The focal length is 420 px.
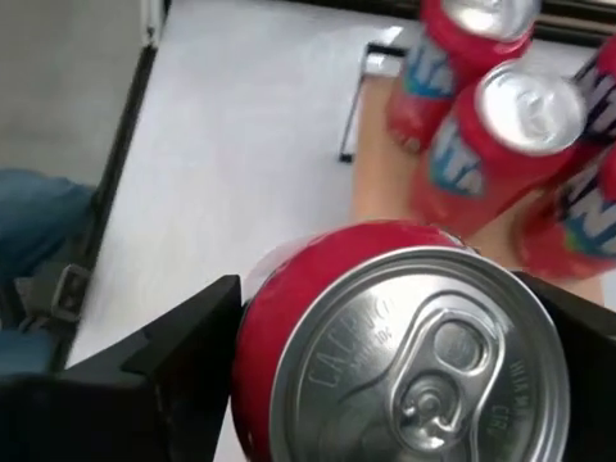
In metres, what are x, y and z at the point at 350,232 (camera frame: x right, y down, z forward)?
(0.009, 0.000, 0.083)

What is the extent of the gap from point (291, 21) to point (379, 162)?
33.9 centimetres

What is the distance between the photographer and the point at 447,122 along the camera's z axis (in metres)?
0.23

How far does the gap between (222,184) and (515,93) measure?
13.12 inches

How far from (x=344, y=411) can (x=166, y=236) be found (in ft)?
1.35

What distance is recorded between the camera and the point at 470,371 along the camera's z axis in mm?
63

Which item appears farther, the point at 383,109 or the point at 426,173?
the point at 383,109

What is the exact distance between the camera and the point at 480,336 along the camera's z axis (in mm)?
64

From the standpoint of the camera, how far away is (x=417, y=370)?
6.3 centimetres

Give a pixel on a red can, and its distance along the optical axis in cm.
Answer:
[421,359], 6.3 cm

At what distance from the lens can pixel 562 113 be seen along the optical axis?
0.660 ft

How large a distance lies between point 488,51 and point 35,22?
1.72m

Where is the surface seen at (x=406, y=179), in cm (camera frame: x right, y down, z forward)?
(7.6, -4.0, 31.7)

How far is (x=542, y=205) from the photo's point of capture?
273 millimetres

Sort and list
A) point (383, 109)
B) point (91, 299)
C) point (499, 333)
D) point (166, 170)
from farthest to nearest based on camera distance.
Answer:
point (166, 170) > point (91, 299) > point (383, 109) > point (499, 333)

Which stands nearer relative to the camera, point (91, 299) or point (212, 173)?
point (91, 299)

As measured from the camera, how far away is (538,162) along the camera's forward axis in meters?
0.20

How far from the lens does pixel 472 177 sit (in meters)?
0.22
